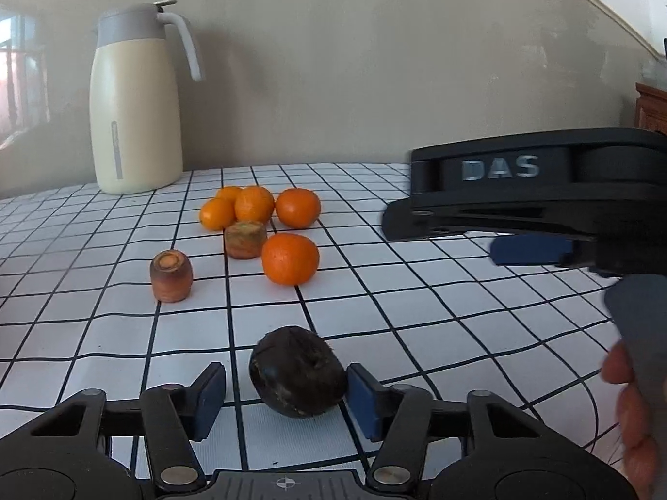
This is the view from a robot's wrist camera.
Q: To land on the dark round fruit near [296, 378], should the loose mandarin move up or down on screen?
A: down
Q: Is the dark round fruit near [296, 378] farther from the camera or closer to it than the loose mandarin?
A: closer
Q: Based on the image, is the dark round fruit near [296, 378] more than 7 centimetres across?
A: No
